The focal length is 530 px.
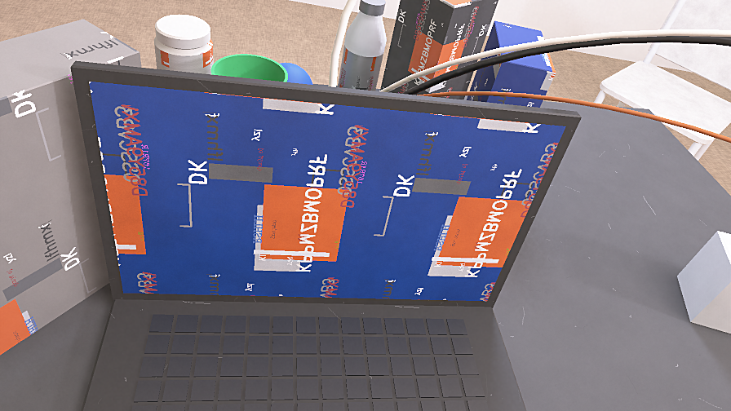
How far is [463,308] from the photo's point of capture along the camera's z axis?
48.4 cm

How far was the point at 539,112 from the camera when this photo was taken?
0.365m

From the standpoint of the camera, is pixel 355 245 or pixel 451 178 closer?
pixel 451 178

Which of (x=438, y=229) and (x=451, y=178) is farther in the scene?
(x=438, y=229)

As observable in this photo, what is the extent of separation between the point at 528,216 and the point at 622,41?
14.4 cm

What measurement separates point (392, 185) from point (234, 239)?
12.7cm

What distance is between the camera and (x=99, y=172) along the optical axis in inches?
13.89

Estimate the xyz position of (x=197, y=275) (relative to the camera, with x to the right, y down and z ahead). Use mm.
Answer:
(-134, 56, 421)

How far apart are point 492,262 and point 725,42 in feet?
0.746

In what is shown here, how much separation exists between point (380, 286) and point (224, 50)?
243.2 centimetres

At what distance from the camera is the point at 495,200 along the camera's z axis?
1.342 ft

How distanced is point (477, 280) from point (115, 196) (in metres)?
0.298

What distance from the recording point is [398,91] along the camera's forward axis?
1.898 feet

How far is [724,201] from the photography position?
2.336ft

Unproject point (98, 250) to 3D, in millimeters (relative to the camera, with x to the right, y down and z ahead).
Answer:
(-212, 36, 420)

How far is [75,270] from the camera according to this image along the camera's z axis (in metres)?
0.410

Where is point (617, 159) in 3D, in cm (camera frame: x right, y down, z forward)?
(35.3, -6.5, 74.3)

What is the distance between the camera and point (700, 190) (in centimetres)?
72.2

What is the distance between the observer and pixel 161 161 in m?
0.353

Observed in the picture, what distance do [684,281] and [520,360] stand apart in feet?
0.764
